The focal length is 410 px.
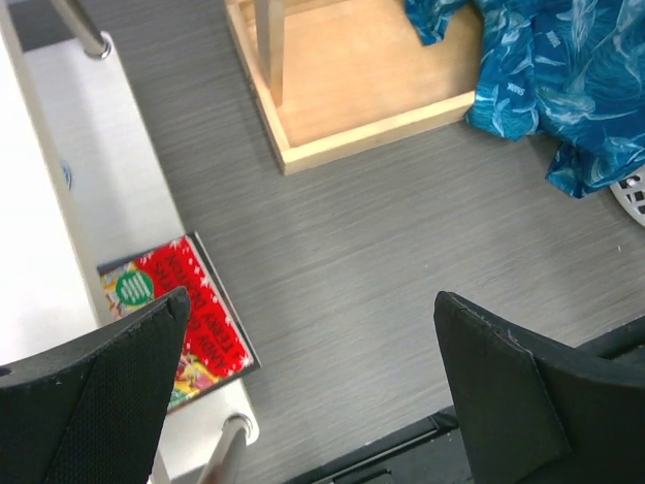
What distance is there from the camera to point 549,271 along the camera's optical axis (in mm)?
554

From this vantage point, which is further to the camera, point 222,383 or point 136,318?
point 222,383

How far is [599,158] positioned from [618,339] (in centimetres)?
25.9

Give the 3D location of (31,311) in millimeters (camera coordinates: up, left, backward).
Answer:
(-28, 117, -162)

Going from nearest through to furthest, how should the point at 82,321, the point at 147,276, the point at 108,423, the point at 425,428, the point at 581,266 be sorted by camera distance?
the point at 108,423
the point at 82,321
the point at 147,276
the point at 425,428
the point at 581,266

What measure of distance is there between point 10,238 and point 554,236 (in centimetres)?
60.3

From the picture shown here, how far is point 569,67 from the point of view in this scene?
1.622ft

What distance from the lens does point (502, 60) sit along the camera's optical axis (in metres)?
0.535

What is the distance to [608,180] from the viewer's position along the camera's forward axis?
0.504 metres

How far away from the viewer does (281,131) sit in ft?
1.627

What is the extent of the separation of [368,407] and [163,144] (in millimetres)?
428

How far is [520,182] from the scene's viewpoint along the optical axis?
57.1 cm

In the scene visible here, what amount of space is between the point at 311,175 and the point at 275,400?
0.953 ft

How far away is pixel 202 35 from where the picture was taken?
564 millimetres

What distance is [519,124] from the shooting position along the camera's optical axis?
536 mm

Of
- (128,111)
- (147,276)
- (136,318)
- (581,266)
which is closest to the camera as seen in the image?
(136,318)

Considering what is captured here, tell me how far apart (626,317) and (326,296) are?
421 mm

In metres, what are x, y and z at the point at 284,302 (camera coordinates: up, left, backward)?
(-0.077, 0.048, -0.514)

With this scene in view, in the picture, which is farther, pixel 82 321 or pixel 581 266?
pixel 581 266

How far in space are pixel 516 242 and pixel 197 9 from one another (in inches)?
21.74

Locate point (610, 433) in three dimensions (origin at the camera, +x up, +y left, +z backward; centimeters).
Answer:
(-3.0, -4.4, -6.1)

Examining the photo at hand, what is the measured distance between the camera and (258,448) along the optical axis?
0.483 m

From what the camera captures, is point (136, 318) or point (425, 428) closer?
point (136, 318)
